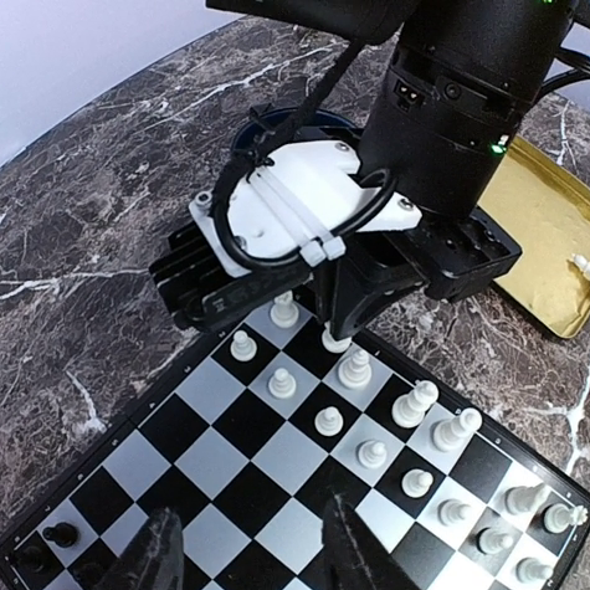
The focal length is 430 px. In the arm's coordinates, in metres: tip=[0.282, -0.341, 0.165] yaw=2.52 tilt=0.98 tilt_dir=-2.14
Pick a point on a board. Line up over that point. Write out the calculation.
Board: at (208, 447)
Spot straight below the gripper: (273, 533)
Error right in the image ≈ -0.036 m
Error up in the image ≈ 0.050 m
Image right, in the arm's axes = (cos(yaw), sin(yaw)) = (cos(2.52), sin(2.52)) = (-0.813, 0.582)
Image up, in the arm's axes = (-sin(yaw), cos(yaw)) = (-0.582, -0.813)
Move = error right × image right + error up × image up = -0.036 × (-0.813, 0.582) + 0.050 × (-0.582, -0.813) = (0.000, -0.062) m
Target = tip + move = (0.282, -0.341) + (0.000, -0.062) = (0.282, -0.403) m
Distance to move = √(0.000² + (-0.062)²) = 0.062 m
Lined up before the move (within 0.02 m)? 0.062 ≥ 0.02, so no
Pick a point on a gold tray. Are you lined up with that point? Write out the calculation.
Gold tray: at (535, 199)
Spot straight below the gripper: (273, 533)
Error right in the image ≈ 0.254 m
Error up in the image ≈ 0.241 m
Image right, in the arm's axes = (cos(yaw), sin(yaw)) = (cos(2.52), sin(2.52)) = (-0.813, 0.582)
Image up, in the arm's axes = (-sin(yaw), cos(yaw)) = (-0.582, -0.813)
Move = error right × image right + error up × image up = 0.254 × (-0.813, 0.582) + 0.241 × (-0.582, -0.813) = (-0.347, -0.048) m
Target = tip + move = (0.282, -0.341) + (-0.347, -0.048) = (-0.065, -0.389) m
Distance to move = √((-0.347)² + (-0.048)²) = 0.350 m
Lined up (within 0.02 m)? 0.350 ≥ 0.02, so no
